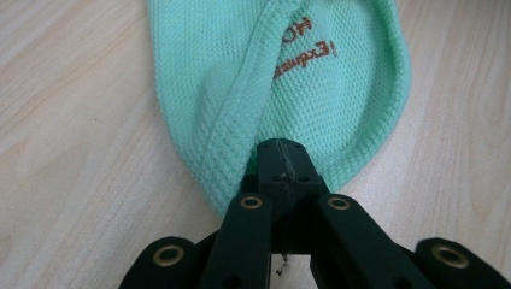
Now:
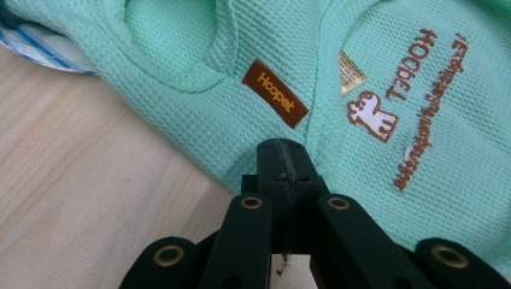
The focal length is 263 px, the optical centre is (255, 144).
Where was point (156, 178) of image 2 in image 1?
[121, 114]
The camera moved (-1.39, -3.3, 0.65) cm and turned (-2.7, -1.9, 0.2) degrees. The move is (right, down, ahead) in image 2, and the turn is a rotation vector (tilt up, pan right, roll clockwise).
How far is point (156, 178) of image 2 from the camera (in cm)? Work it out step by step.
In image 1: (121, 114)
Lens distortion: small
With the camera's turn undone = (121, 114) rotated by (2.7, 1.9, -0.2) degrees = (131, 102)
Shift in y = 102 - 178 = -76 px
Pixels from centre = 102 - 144 = -42 px
Depth = (focal length * move down - pixels from centre * move ahead) / shift = (263 * (-3.3) - (-42) * 0.65) / (-76) = (-867.9 - (-27.3)) / (-76) = -840.6 / (-76) = 11.1 cm
